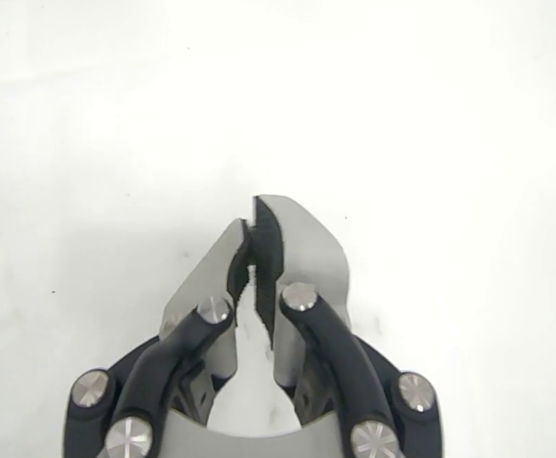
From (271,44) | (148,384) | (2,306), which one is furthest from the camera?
(271,44)

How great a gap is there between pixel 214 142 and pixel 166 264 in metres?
0.059

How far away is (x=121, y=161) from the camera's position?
14.1cm

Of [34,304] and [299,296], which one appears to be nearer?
[299,296]

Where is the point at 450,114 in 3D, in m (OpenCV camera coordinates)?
(0.089, -0.060, 0.180)

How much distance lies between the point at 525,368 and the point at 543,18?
0.654ft

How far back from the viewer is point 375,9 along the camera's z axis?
0.567ft

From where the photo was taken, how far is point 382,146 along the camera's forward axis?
17.0cm

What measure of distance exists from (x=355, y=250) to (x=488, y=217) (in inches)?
2.99

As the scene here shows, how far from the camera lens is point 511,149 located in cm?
18.8

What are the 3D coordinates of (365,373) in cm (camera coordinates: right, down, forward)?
(1.8, 3.0, 7.1)

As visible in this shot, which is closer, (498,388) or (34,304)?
(34,304)

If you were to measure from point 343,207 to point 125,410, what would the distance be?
12.6 cm

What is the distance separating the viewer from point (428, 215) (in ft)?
0.571

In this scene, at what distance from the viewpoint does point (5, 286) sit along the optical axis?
12.9 cm

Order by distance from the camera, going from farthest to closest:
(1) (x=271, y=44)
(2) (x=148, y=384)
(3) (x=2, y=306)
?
(1) (x=271, y=44)
(3) (x=2, y=306)
(2) (x=148, y=384)

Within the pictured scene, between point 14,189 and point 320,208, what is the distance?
0.138 metres

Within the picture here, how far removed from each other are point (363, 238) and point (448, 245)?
0.150 ft

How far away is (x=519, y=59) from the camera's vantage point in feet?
0.631

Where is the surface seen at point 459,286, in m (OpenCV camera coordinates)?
(0.091, 0.029, 0.177)

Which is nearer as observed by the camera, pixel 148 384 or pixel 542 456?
pixel 148 384

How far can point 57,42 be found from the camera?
0.449ft

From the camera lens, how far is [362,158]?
0.547 feet
